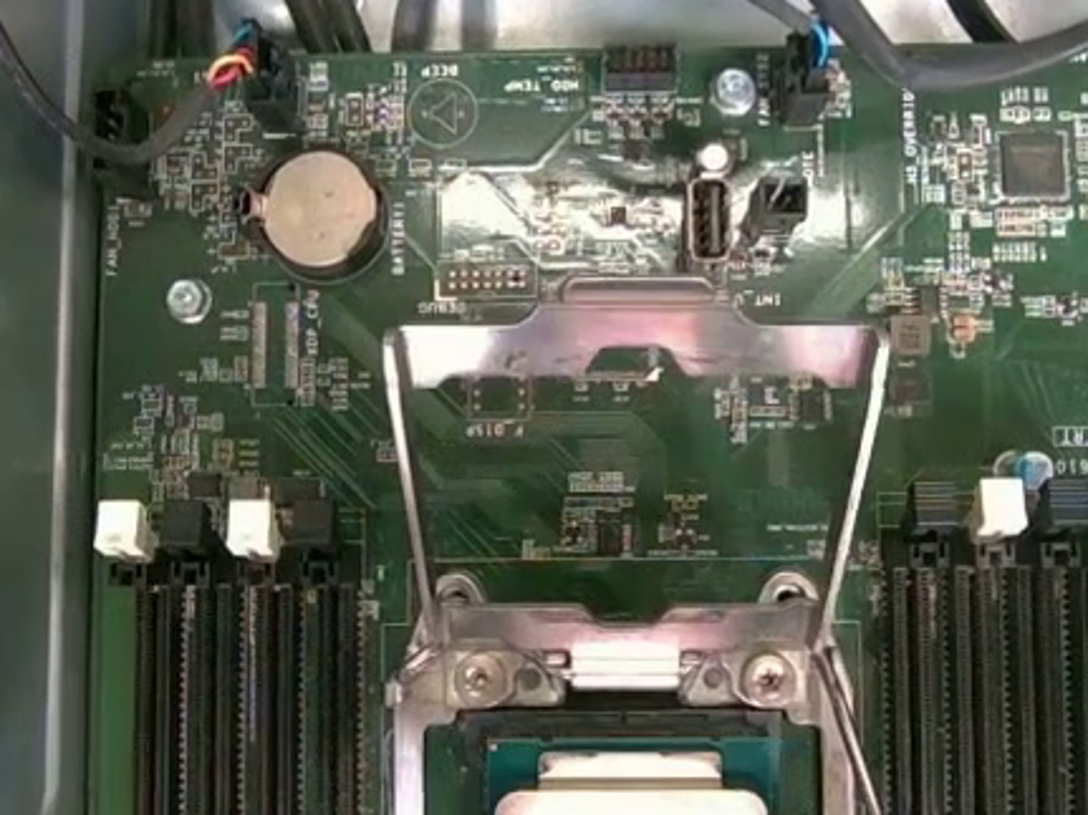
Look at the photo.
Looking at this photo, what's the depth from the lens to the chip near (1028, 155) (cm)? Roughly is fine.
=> Close to 17 cm.
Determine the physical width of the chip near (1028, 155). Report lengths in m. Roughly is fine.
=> Close to 0.01 m.
